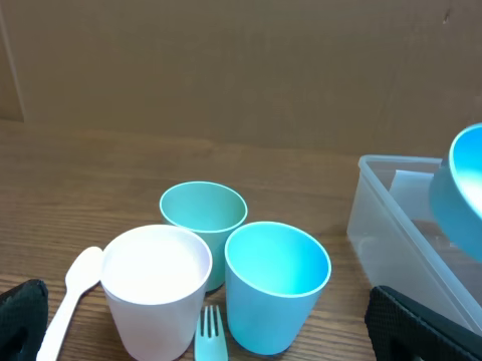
Of the right or left border of the picture, which does the container near (413, 261) sit away from?
1. left
2. right
1.
If this photo were printed on thin paper, held up to a light and viewed from the back, on which side would the container near (413, 261) be: left or right?
1. left
2. right
1.
